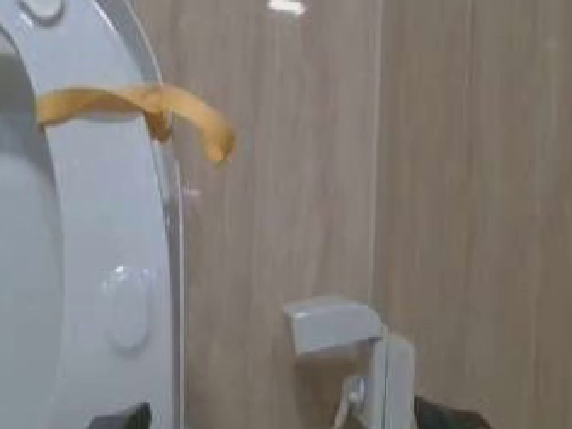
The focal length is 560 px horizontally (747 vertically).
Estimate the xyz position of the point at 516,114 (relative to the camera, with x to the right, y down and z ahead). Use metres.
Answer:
(0.240, -0.078, 0.591)

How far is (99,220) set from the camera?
39.7 cm

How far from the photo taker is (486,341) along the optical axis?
0.588 metres

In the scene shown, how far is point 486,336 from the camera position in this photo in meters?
0.589

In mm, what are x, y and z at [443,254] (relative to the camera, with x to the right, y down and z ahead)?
(188, 36, 672)

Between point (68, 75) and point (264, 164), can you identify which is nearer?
point (68, 75)

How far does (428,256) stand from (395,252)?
0.262ft

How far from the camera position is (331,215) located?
822mm

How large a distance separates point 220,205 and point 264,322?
0.142 metres

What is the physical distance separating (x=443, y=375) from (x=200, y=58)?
45.4cm

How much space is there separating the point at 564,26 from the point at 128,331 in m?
0.433

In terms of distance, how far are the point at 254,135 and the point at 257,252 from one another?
5.00 inches

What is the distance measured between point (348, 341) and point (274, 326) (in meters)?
0.154

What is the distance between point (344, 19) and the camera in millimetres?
846

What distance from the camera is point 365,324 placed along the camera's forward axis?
0.679 m

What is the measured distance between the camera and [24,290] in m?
0.458

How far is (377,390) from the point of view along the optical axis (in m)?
0.681

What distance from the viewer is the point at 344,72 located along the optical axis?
84.2cm

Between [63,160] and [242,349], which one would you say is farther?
[242,349]

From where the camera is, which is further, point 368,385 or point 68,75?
point 368,385

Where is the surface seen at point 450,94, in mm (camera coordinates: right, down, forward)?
(211, -116, 728)
